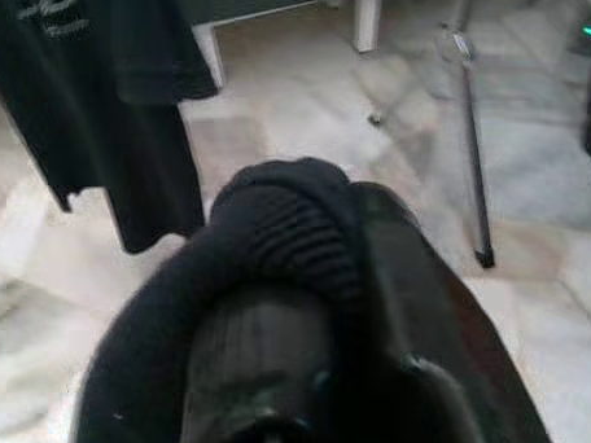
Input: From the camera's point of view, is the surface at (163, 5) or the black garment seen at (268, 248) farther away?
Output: The more distant is the surface at (163, 5).
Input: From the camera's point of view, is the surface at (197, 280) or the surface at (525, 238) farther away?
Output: The more distant is the surface at (525, 238).
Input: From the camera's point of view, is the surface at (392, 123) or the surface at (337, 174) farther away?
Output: The more distant is the surface at (392, 123).
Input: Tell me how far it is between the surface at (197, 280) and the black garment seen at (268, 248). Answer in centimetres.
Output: They're about 1.0 cm apart.
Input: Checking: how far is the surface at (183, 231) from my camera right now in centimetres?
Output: Estimated at 71.9 cm.
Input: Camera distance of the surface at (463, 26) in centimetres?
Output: 77.7 cm or so.
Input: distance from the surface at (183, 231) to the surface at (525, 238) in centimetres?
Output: I'd say 59.6 cm.
